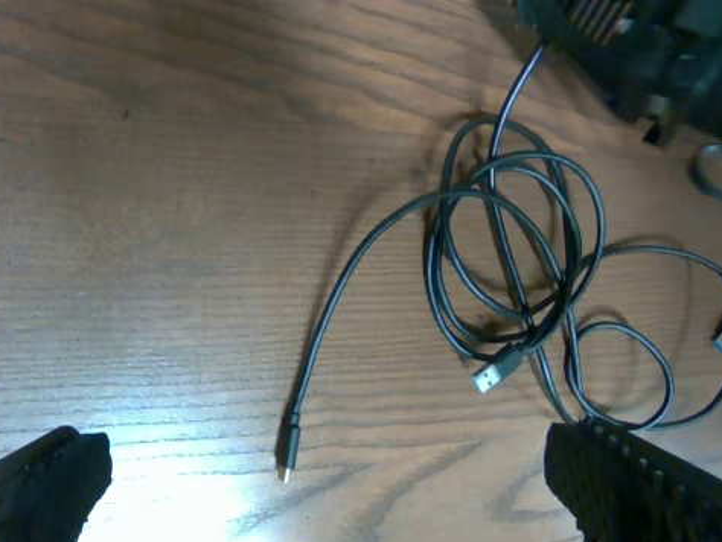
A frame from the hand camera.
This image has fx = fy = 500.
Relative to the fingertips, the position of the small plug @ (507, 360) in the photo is higher.
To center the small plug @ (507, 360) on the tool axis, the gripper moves 4 inches right and 4 inches down.
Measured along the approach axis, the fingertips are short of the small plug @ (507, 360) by 7 inches.
